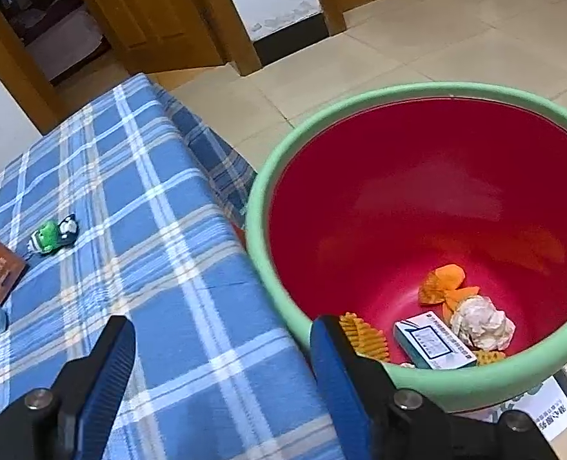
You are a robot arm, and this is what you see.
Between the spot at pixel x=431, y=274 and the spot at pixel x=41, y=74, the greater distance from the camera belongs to the spot at pixel x=41, y=74.
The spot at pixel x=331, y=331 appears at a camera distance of eleven centimetres.
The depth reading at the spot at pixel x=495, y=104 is twenty-seven centimetres.
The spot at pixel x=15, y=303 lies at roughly twenty-five centimetres from the camera.
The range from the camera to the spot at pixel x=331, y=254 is thirty-six centimetres.
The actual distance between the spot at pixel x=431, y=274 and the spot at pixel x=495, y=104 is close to twenty-two centimetres.
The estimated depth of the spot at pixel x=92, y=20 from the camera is two hundred sixty-nine centimetres.
